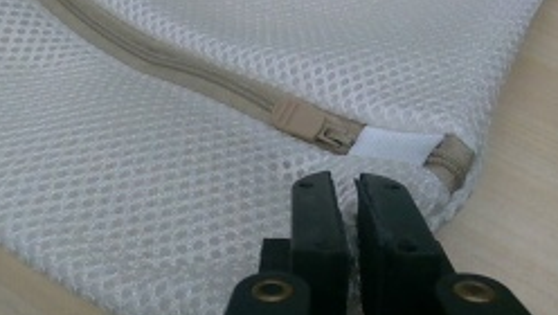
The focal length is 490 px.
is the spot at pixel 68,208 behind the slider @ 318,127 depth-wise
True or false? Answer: False
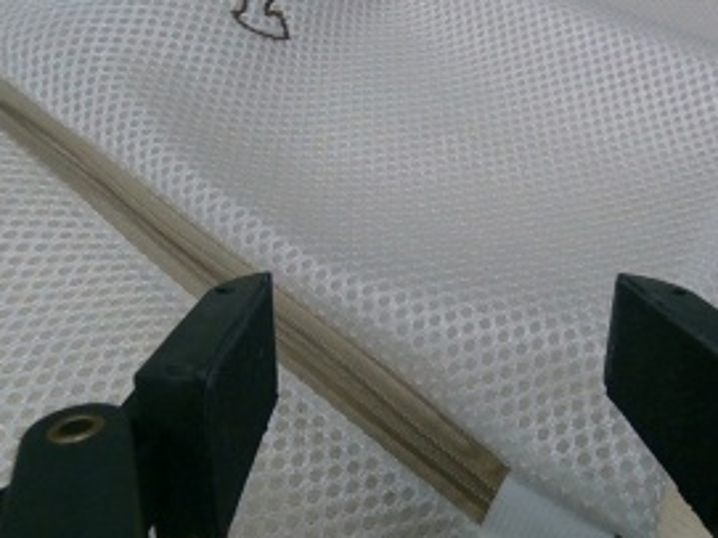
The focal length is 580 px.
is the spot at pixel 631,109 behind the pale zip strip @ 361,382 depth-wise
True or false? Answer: True
